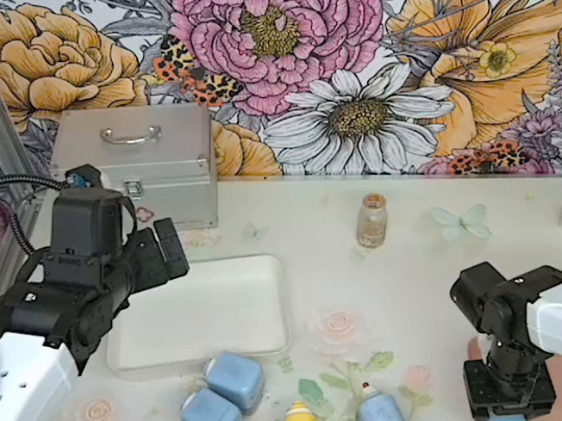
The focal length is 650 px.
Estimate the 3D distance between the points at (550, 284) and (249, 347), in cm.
49.3
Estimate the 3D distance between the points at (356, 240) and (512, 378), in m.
0.442
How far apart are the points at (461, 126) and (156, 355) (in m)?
0.665
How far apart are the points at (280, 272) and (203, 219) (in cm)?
18.8
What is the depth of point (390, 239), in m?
1.148
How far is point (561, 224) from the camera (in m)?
1.163
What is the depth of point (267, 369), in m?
0.985
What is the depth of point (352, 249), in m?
1.140
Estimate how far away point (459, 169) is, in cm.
127.7
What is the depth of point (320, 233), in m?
1.158
